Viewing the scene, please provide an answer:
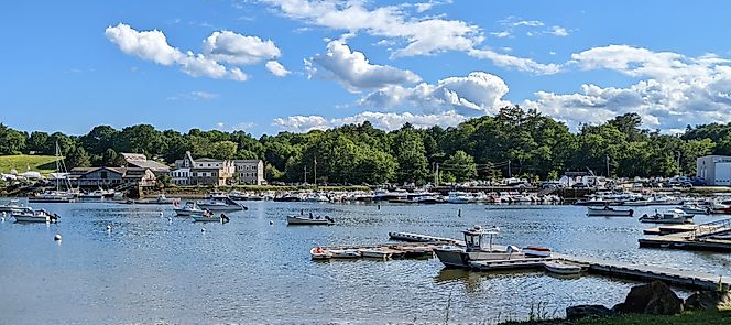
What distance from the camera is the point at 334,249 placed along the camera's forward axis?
44.3 meters

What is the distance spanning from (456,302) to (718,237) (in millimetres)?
29324

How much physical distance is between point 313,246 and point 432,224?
26461 millimetres

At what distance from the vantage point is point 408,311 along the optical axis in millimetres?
26814

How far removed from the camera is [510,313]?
25.9m

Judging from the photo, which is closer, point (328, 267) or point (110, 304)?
point (110, 304)

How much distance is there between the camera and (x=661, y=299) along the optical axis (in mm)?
18122

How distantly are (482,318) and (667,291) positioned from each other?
7547mm

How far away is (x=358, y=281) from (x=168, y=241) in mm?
26065

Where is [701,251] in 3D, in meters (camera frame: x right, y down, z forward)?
(19.67, 5.23, 45.43)

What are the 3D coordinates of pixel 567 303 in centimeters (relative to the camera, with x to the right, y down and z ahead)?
(731, 511, 2798)

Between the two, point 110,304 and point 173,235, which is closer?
point 110,304

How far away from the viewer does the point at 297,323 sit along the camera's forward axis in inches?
964

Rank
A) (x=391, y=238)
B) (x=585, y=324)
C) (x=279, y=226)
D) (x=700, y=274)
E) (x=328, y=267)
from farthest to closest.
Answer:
(x=279, y=226) > (x=391, y=238) > (x=328, y=267) > (x=700, y=274) > (x=585, y=324)

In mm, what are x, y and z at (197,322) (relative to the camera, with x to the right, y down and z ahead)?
(-5457, 5191, 24705)

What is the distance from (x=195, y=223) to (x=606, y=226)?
132 feet

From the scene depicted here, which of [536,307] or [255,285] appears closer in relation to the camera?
[536,307]

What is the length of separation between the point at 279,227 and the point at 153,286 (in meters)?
37.2

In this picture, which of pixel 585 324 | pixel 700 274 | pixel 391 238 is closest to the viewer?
pixel 585 324

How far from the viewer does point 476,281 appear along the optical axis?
3372cm

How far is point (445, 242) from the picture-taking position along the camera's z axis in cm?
4883

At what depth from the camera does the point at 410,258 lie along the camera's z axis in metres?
43.1

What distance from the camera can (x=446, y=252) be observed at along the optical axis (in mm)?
38039
